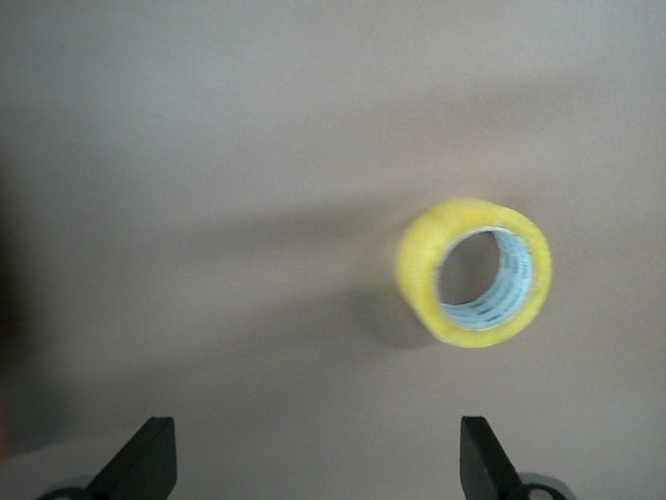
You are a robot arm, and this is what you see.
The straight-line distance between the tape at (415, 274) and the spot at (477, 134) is 12 cm.
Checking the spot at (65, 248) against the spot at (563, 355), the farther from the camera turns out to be the spot at (563, 355).
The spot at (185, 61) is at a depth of 33 cm.
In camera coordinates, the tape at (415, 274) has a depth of 36 cm.
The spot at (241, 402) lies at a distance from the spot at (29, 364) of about 15 cm.
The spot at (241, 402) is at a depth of 39 cm.
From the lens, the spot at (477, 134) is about 37 cm away.
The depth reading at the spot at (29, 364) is 35 cm.
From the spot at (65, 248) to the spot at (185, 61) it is 15 cm.
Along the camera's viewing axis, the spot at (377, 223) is 38 cm out.
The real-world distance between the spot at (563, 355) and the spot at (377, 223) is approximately 22 cm.
